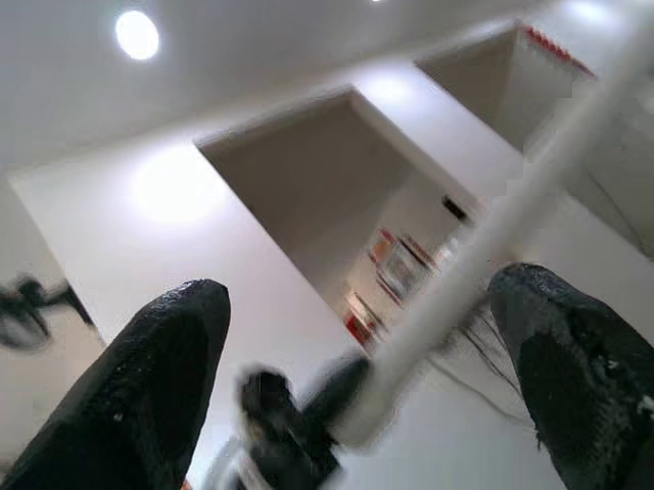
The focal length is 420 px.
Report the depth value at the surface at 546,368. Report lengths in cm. Around 7.5 cm.
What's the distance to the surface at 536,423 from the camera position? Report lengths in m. I'd say 0.084 m.
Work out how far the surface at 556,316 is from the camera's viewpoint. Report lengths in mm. Maybe 72 mm.
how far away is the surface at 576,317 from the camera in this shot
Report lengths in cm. The camera is 6.9 cm from the surface at 576,317.
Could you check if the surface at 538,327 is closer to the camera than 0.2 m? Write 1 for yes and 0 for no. 1
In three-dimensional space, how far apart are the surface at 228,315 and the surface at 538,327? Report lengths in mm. About 67 mm apart.
